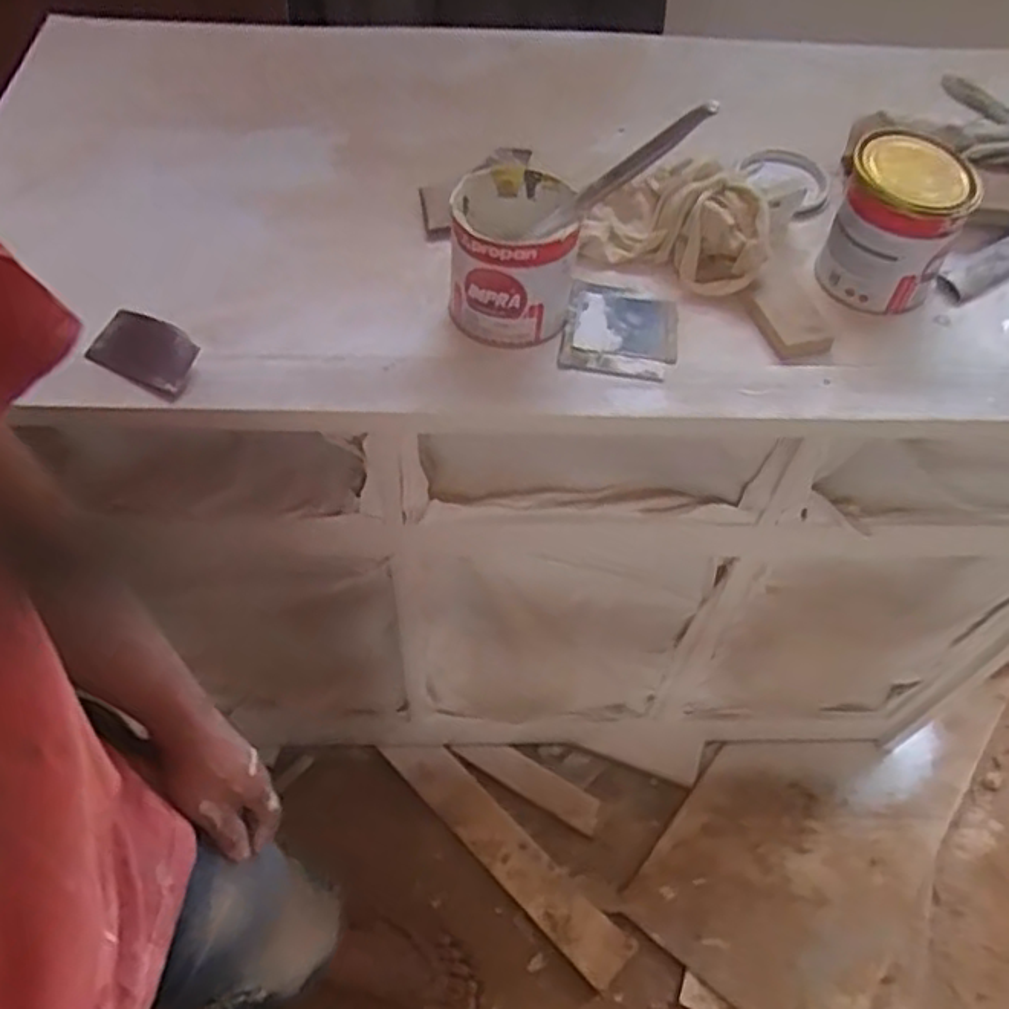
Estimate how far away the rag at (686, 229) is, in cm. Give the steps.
Opposite edges: (581, 228), (769, 228)
Physical size ≈ 17.4 cm
Size in the image = 769 - 581 = 188 px
Focal length ≈ 850 px
Depth = focal length * physical size / size in the image = 850 * 17.4 / 188 = 78.7 cm
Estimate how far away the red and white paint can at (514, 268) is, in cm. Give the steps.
Opposite edges: (513, 164), (513, 347)
Physical size ≈ 15.5 cm
Size in the image = 347 - 164 = 183 px
Depth = focal length * physical size / size in the image = 850 * 15.5 / 183 = 72.0 cm
